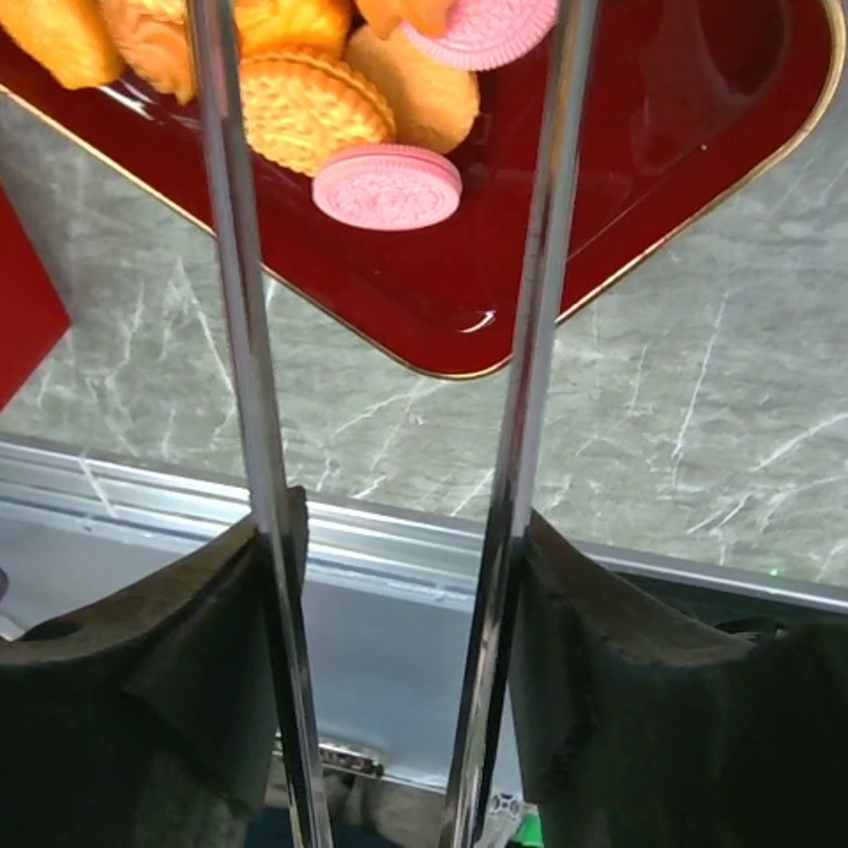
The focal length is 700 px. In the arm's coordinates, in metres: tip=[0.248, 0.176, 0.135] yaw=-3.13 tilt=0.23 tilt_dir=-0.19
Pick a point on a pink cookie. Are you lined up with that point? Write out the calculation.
Pink cookie: pixel (387, 184)
Where the gripper would land: (492, 211)
Error right in the picture: about -0.029 m
Error up in the picture: about 0.019 m
Picture right, in the arm's axes = (cos(yaw), sin(yaw)) = (cos(-3.13), sin(-3.13)) = (-1.000, -0.012)
Picture up, in the arm's axes = (-sin(yaw), cos(yaw)) = (0.012, -1.000)
Move = error right * picture right + error up * picture up = -0.029 * (-1.000, -0.012) + 0.019 * (0.012, -1.000) = (0.029, -0.019) m
Goal = tip + move = (0.248, 0.176) + (0.029, -0.019) = (0.277, 0.157) m
Length of the move = sqrt(0.029^2 + (-0.019)^2) = 0.035 m
Lined up (within 0.02 m)? 0.035 >= 0.02, so no
